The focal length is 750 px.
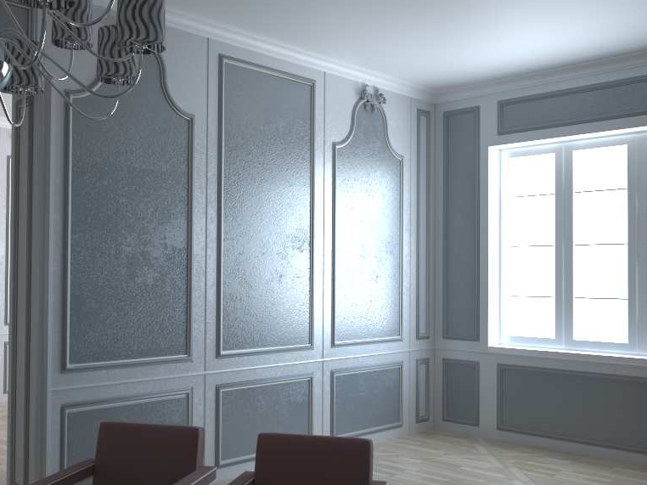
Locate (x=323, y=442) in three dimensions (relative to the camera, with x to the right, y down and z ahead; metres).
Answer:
(0.00, 0.76, 2.84)

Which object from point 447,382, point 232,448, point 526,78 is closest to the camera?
point 232,448

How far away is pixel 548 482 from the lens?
457 centimetres

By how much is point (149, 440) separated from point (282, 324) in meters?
1.95

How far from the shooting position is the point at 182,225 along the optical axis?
14.3 ft

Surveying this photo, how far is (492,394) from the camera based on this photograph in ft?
19.0

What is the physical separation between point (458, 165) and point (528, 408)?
1.95 m

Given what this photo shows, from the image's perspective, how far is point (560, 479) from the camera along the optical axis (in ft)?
15.2

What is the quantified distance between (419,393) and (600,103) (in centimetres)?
255

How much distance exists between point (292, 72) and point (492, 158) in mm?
1836

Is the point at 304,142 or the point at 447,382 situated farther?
the point at 447,382

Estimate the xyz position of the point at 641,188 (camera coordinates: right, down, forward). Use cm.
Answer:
(219, -37, 525)

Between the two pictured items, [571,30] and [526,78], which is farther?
[526,78]

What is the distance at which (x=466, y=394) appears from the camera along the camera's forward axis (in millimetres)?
5936

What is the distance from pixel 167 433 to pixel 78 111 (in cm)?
150

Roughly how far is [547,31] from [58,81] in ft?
9.48

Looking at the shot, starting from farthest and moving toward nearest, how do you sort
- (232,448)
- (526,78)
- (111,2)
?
(526,78) > (232,448) > (111,2)

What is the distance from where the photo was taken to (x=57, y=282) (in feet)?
12.3

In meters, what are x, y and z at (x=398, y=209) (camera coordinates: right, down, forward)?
(0.58, -0.26, 5.86)

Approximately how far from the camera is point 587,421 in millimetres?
5273

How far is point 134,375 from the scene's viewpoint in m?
4.08

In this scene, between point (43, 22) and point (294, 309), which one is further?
point (294, 309)

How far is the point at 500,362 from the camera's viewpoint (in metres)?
5.75
